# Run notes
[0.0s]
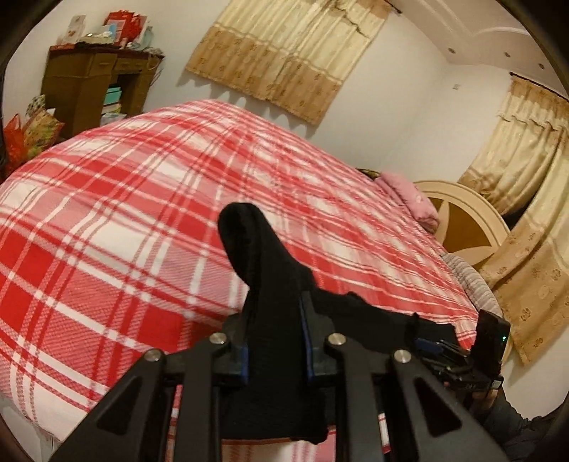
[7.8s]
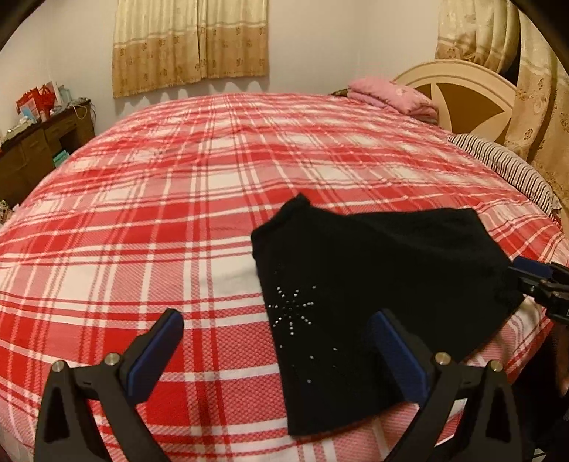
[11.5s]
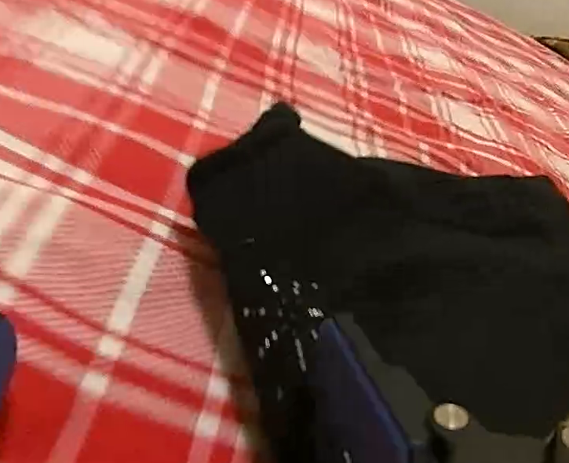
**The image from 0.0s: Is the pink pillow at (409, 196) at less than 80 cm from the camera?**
Nope.

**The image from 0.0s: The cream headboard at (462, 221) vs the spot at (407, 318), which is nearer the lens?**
The spot at (407, 318).

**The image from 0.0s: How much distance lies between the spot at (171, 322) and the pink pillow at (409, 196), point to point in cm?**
Approximately 164.7 cm.

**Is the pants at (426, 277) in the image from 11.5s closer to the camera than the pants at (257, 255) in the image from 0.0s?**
Nope.

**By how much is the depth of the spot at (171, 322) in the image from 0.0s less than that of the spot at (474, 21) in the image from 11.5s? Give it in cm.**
96.2 cm.

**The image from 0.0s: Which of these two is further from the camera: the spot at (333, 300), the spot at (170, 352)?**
The spot at (333, 300).

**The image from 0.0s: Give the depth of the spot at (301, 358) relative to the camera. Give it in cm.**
Approximately 8.6 cm.

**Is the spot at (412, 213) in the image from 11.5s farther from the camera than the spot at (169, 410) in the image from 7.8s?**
Yep.

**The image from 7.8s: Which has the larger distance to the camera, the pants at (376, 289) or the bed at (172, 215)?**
The bed.

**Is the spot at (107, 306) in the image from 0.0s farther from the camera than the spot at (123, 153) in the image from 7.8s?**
Nope.

